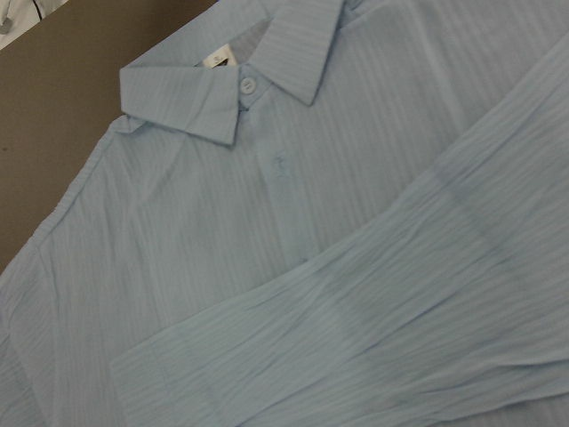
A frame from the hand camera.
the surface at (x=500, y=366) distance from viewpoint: 8.8 in
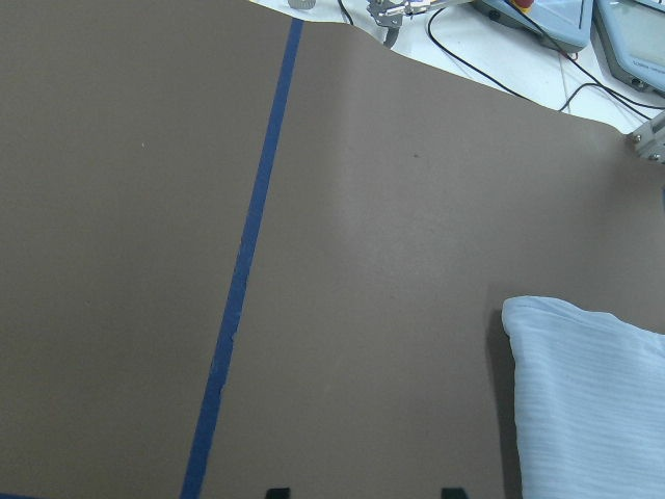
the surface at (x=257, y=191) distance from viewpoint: 13.4 in
